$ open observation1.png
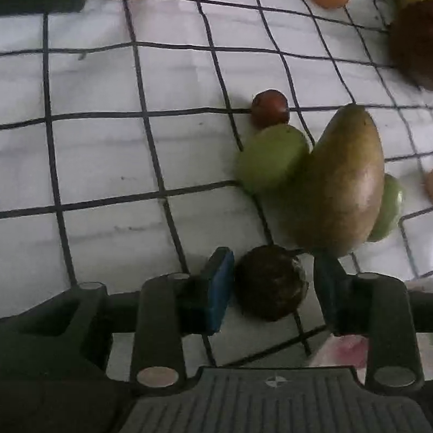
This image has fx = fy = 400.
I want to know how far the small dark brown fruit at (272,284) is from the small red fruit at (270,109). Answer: 0.081 meters.
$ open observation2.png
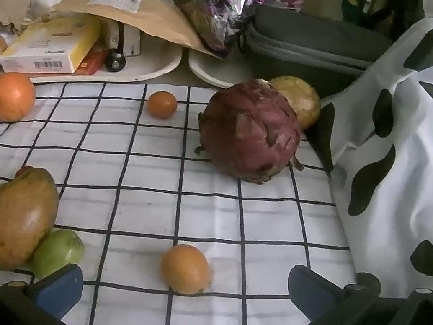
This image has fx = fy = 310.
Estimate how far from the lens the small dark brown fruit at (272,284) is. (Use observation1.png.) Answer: 0.144 meters.
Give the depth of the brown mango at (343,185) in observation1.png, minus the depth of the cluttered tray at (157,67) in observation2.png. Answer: -0.182 meters.
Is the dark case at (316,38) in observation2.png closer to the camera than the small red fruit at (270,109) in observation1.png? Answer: No.
